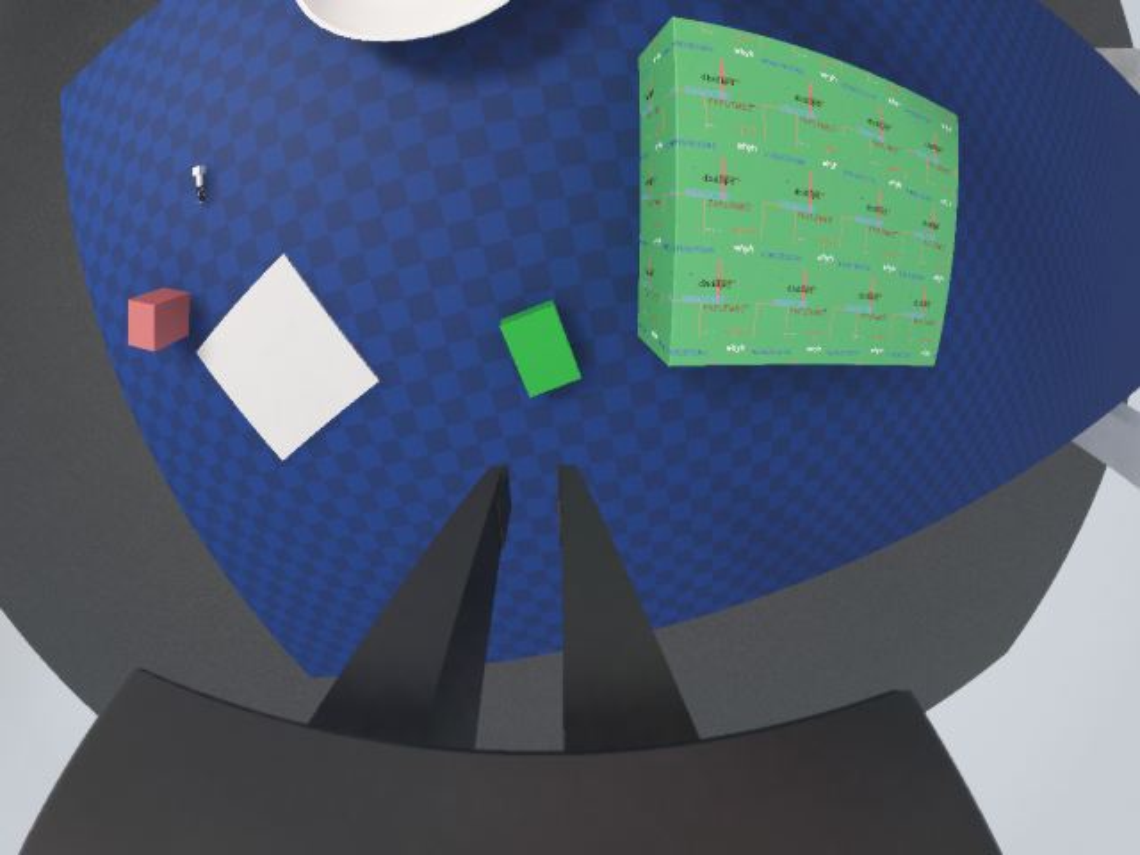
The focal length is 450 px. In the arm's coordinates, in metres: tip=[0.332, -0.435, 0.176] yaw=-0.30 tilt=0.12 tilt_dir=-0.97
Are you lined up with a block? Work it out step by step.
Block: pixel (540, 348)
Going straight down, the gripper lands at: (524, 350)
Offset right in the picture ≈ 0.010 m
Offset up in the picture ≈ 0.001 m
Picture right, in the arm's axes = (cos(yaw), sin(yaw)) = (cos(-0.30), sin(-0.30)) = (0.955, -0.296)
Picture up, in the arm's axes = (-sin(yaw), cos(yaw)) = (0.296, 0.955)
Move = offset right · picture right + offset up · picture up = 0.010 · (0.955, -0.296) + 0.001 · (0.296, 0.955) = (0.010, -0.002) m
New position = tip + move = (0.332, -0.435) + (0.010, -0.002) = (0.342, -0.437) m
Distance to move = √(0.010² + (-0.002)²) = 0.010 m
Lined up (within 0.02 m)? 0.010 < 0.02, so yes
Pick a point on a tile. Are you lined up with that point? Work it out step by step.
Tile: pixel (285, 360)
Going straight down, the gripper lands at: (524, 350)
Offset right in the picture ≈ -0.163 m
Offset up in the picture ≈ 0.005 m, ignoring height (the point only appears below the landing spot because of the viewpoint)
Picture right, in the arm's axes = (cos(yaw), sin(yaw)) = (cos(-0.30), sin(-0.30)) = (0.955, -0.296)
Picture up, in the arm's axes = (-sin(yaw), cos(yaw)) = (0.296, 0.955)
Move = offset right · picture right + offset up · picture up = -0.163 · (0.955, -0.296) + 0.005 · (0.296, 0.955) = (-0.154, 0.053) m
New position = tip + move = (0.332, -0.435) + (-0.154, 0.053) = (0.178, -0.382) m
Distance to move = √((-0.154)² + 0.053²) = 0.163 m
Lined up (within 0.02 m)? 0.163 ≥ 0.02, so no
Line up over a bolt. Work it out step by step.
Bolt: pixel (200, 182)
Going straight down, the gripper lands at: (524, 350)
Offset right in the picture ≈ -0.210 m
Offset up in the picture ≈ 0.139 m
Picture right, in the arm's axes = (cos(yaw), sin(yaw)) = (cos(-0.30), sin(-0.30)) = (0.955, -0.296)
Picture up, in the arm's axes = (-sin(yaw), cos(yaw)) = (0.296, 0.955)
Move = offset right · picture right + offset up · picture up = -0.210 · (0.955, -0.296) + 0.139 · (0.296, 0.955) = (-0.159, 0.195) m
New position = tip + move = (0.332, -0.435) + (-0.159, 0.195) = (0.173, -0.240) m
Distance to move = √((-0.159)² + 0.195²) = 0.252 m
Lined up before the move (within 0.02 m)? 0.252 ≥ 0.02, so no
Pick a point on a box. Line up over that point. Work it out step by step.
Box: pixel (788, 205)
Going straight down, the gripper lands at: (524, 350)
Offset right in the picture ≈ 0.137 m
Offset up in the picture ≈ 0.087 m
Picture right, in the arm's axes = (cos(yaw), sin(yaw)) = (cos(-0.30), sin(-0.30)) = (0.955, -0.296)
Picture up, in the arm's axes = (-sin(yaw), cos(yaw)) = (0.296, 0.955)
Move = offset right · picture right + offset up · picture up = 0.137 · (0.955, -0.296) + 0.087 · (0.296, 0.955) = (0.157, 0.043) m
New position = tip + move = (0.332, -0.435) + (0.157, 0.043) = (0.489, -0.392) m
Distance to move = √(0.157² + 0.043²) = 0.163 m
Lined up before the move (within 0.02 m)? 0.163 ≥ 0.02, so no
